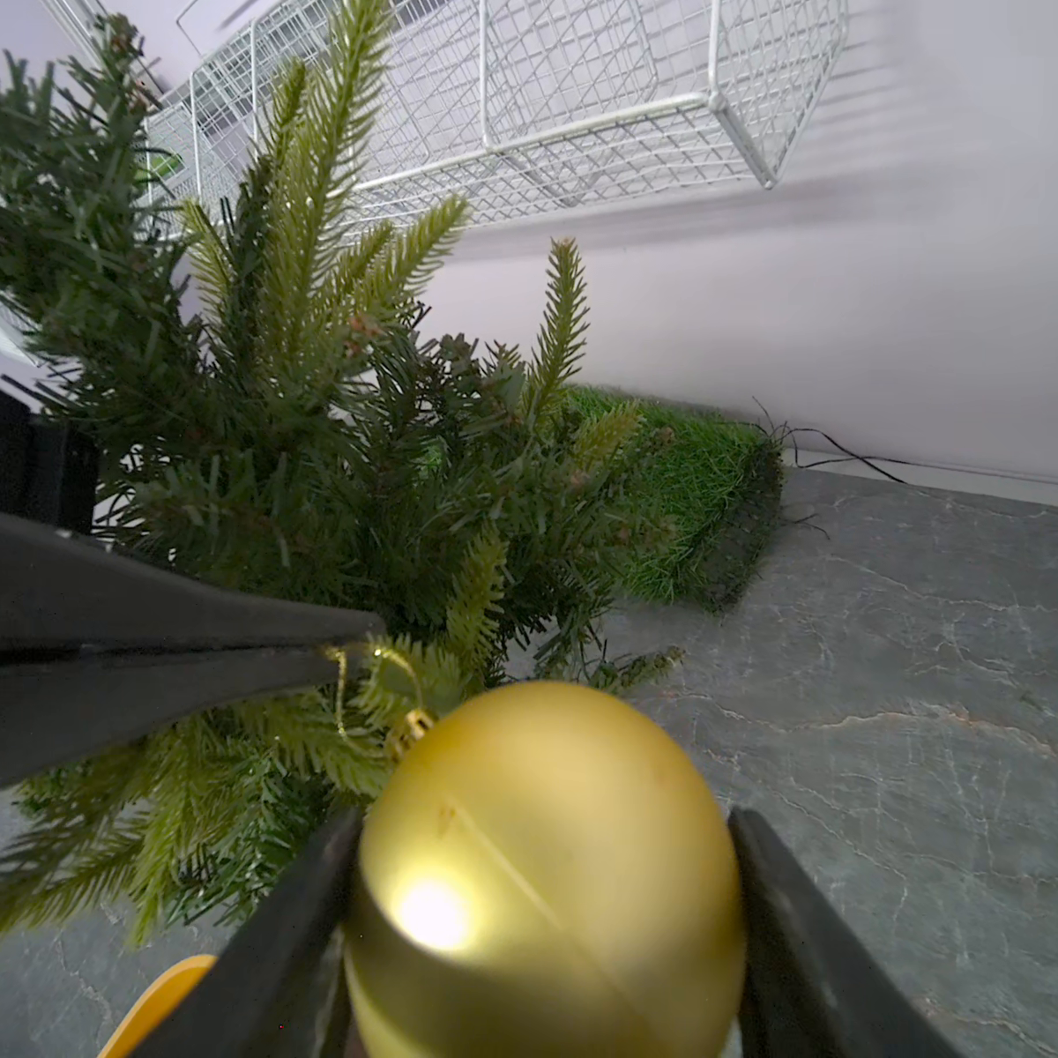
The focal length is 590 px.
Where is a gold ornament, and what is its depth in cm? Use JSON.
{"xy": [545, 916], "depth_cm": 6.7}
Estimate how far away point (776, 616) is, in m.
0.41
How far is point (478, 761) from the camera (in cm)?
7.8
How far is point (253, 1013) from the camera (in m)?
0.06
